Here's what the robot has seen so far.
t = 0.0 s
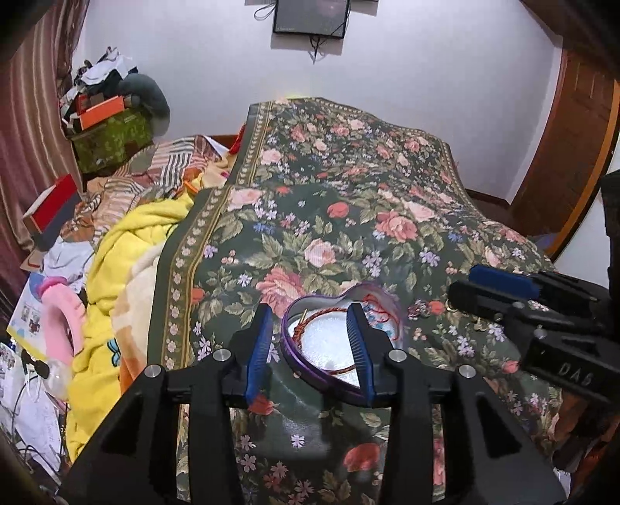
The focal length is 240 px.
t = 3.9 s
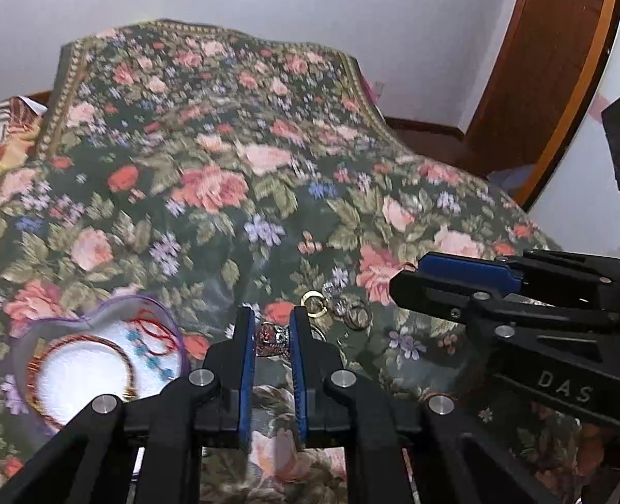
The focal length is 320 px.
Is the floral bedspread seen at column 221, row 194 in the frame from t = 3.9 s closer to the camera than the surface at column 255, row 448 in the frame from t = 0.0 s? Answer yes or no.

No

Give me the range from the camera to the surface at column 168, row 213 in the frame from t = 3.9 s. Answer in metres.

0.220

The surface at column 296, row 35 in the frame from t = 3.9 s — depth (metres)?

1.306

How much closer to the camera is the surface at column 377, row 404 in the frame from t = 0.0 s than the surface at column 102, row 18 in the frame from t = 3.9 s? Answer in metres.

0.802

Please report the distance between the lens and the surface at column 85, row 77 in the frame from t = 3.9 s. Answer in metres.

0.407

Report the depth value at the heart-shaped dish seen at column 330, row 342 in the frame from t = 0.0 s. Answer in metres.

0.175

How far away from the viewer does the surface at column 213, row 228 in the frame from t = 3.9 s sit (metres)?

0.223

